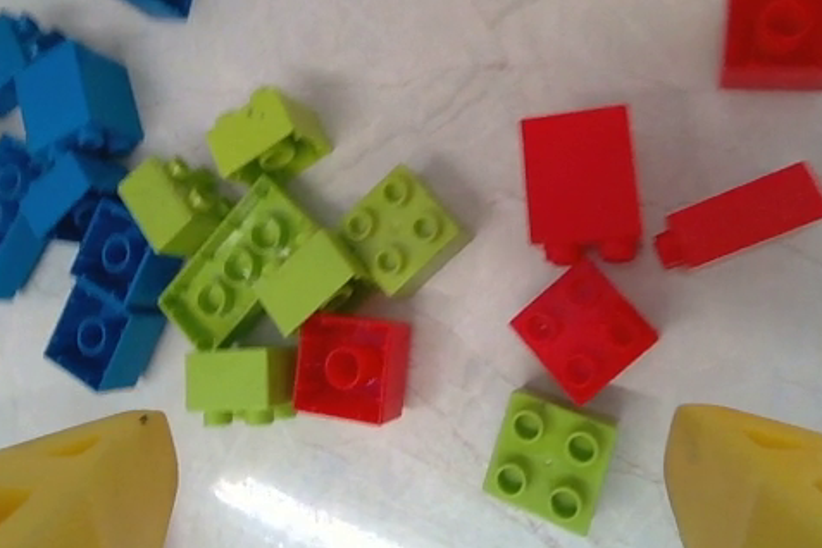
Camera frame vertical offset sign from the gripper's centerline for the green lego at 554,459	down
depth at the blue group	262 mm
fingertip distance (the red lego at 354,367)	129 mm
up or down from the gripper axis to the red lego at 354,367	down
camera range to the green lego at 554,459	195 mm
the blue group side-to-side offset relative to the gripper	left by 150 mm
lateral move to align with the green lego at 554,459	right by 41 mm
